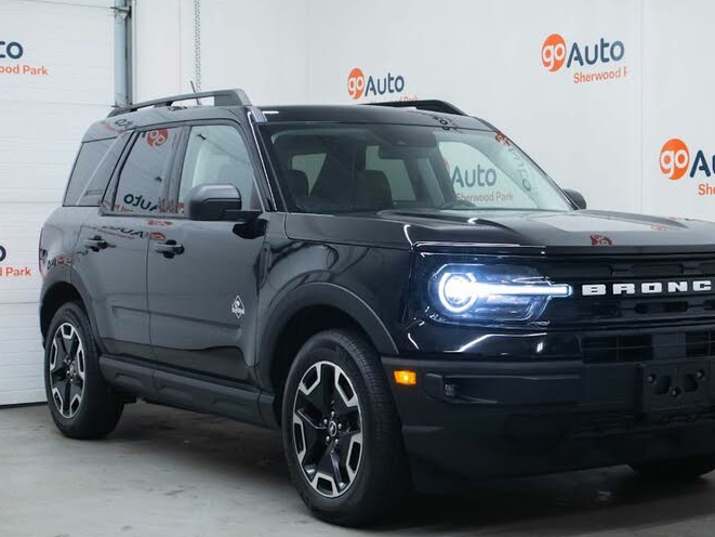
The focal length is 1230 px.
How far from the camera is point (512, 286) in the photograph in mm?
4787

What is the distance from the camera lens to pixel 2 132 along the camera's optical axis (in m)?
9.51

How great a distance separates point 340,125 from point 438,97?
3.85 meters

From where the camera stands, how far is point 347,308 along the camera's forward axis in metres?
5.12

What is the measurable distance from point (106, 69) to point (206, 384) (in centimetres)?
459

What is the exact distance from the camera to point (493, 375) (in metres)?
4.69

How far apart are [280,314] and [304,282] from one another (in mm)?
224

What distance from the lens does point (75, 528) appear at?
538 centimetres

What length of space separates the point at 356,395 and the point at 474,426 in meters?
0.57

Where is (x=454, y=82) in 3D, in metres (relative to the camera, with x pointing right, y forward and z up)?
(0.77, 9.67, 1.46)

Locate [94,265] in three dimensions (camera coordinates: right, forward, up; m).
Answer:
(-1.54, 7.24, 0.01)

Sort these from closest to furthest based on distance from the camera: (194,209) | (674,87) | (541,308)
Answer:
(541,308) → (194,209) → (674,87)

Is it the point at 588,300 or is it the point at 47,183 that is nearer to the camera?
the point at 588,300

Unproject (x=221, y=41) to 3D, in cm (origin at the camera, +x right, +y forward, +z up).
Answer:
(-120, 1091, 200)

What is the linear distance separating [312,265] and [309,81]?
626 centimetres

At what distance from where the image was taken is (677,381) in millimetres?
4961

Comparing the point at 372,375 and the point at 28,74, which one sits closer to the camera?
the point at 372,375

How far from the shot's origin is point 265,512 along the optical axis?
563 centimetres

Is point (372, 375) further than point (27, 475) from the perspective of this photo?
No

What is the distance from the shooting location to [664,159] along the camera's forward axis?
25.3 feet

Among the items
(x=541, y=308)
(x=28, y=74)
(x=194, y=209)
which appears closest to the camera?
(x=541, y=308)

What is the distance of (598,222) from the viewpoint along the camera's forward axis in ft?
17.7

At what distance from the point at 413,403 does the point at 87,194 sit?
3.50 meters
